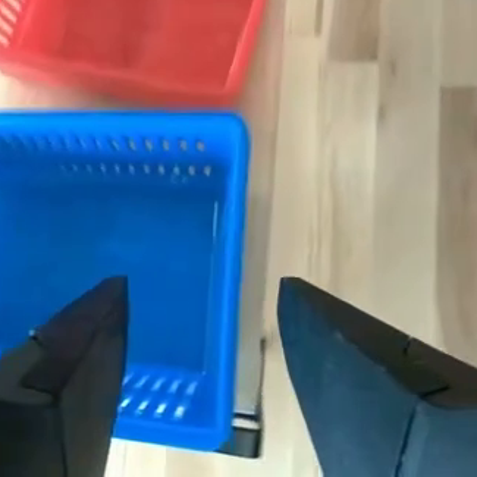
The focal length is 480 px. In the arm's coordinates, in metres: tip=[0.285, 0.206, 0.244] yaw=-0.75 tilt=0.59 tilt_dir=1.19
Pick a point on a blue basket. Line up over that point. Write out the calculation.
Blue basket: at (34, 203)
Going straight down, the gripper lands at: (241, 305)
Gap right in the image: about -0.108 m
Gap up in the image: about 0.053 m
Image right, in the arm's axes = (cos(yaw), sin(yaw)) = (cos(-0.75), sin(-0.75)) = (0.732, -0.682)
Image up, in the arm's axes = (-sin(yaw), cos(yaw)) = (0.682, 0.732)
Move = gap right * image right + gap up * image up = -0.108 * (0.732, -0.682) + 0.053 * (0.682, 0.732) = (-0.043, 0.112) m
Goal = tip + move = (0.285, 0.206) + (-0.043, 0.112) = (0.242, 0.318) m
Distance to move = sqrt((-0.043)^2 + 0.112^2) = 0.120 m
Lined up before moving (within 0.02 m)? 0.120 >= 0.02, so no
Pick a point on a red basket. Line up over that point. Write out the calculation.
Red basket: at (125, 22)
Going straight down, the gripper lands at: (241, 305)
Gap right in the image: about -0.061 m
Gap up in the image: about 0.151 m
Image right, in the arm's axes = (cos(yaw), sin(yaw)) = (cos(-0.75), sin(-0.75)) = (0.732, -0.682)
Image up, in the arm's axes = (-sin(yaw), cos(yaw)) = (0.682, 0.732)
Move = gap right * image right + gap up * image up = -0.061 * (0.732, -0.682) + 0.151 * (0.682, 0.732) = (0.058, 0.152) m
Goal = tip + move = (0.285, 0.206) + (0.058, 0.152) = (0.343, 0.358) m
Distance to move = sqrt(0.058^2 + 0.152^2) = 0.163 m
Lined up before moving (within 0.02 m)? 0.163 >= 0.02, so no
